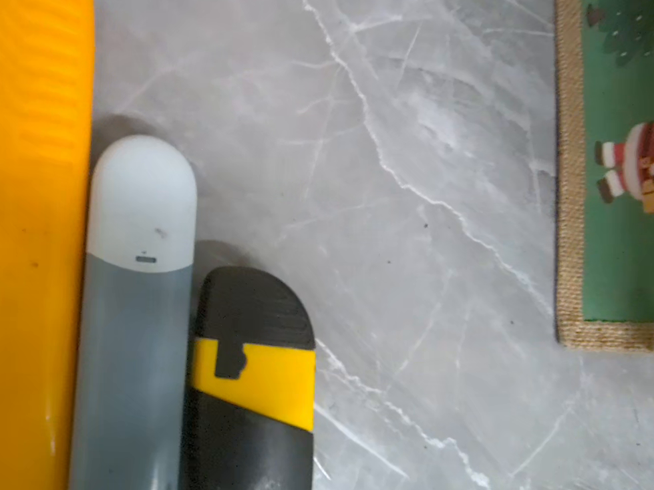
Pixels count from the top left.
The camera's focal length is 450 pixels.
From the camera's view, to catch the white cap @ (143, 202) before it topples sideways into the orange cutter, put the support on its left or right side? Left
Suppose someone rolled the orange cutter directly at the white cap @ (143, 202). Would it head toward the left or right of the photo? Right
